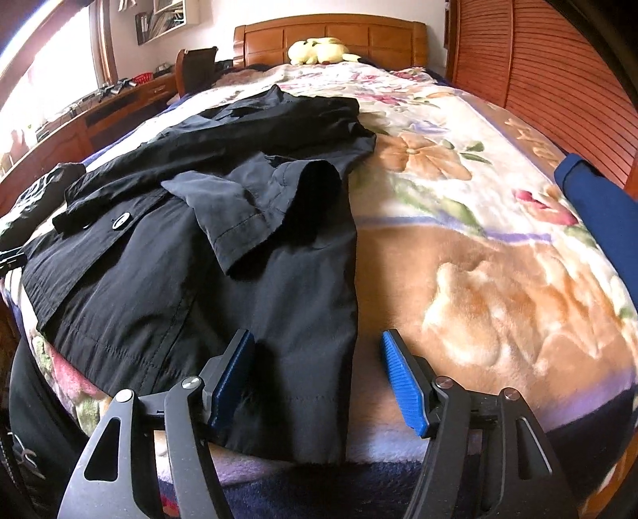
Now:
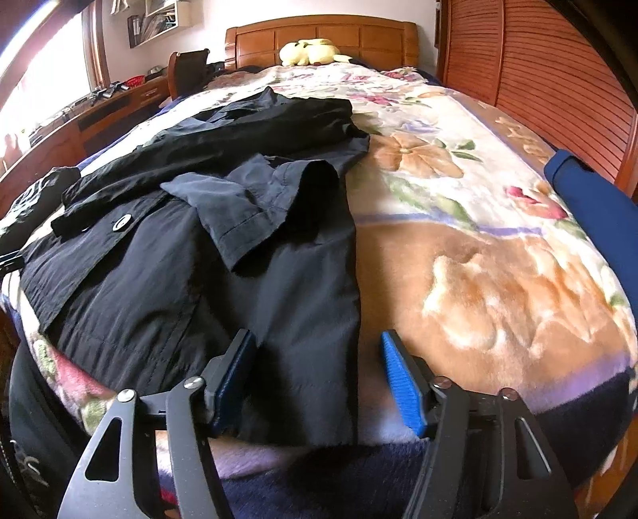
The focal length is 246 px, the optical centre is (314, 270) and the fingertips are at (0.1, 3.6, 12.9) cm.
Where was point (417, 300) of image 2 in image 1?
[418, 312]
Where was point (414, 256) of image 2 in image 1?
[417, 262]
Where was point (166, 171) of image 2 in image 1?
[167, 169]
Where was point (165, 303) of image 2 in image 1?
[159, 306]
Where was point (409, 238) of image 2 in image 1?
[413, 243]
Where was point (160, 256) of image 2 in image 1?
[156, 256]
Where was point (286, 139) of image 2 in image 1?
[289, 137]
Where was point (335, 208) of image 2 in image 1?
[335, 210]
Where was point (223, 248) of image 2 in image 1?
[218, 251]
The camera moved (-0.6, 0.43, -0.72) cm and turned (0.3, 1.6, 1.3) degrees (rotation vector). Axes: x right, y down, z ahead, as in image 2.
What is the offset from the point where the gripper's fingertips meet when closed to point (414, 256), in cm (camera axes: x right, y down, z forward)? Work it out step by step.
Match in image 1: (417, 262)
Lens distortion: small
Without the rotation = (417, 262) rotated by (-0.3, -1.6, -1.3) degrees = (409, 261)
Parallax in x = 409 − 414 = -5 px, too small to triangulate
Estimated depth ≈ 17.1 cm
Right of the camera ≈ 7.4 cm
Down from the camera ≈ -1.0 cm
From the fingertips = (right, down, depth) − fingertips = (7.4, -1.0, 17.1) − (0.1, 3.6, 12.9) = (7.3, -4.6, 4.2) cm
Would closing now pinch that exact spot? no
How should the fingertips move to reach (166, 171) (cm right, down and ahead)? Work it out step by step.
Match in image 1: (167, 169)
Lens distortion: too large to triangulate
Estimated depth ≈ 24.1 cm
Right of the camera ≈ -18.0 cm
Down from the camera ≈ -12.0 cm
From the fingertips = (right, down, depth) − fingertips = (-18.0, -12.0, 24.1) − (0.1, 3.6, 12.9) = (-18.1, -15.6, 11.2) cm
Would closing now pinch that exact spot? no
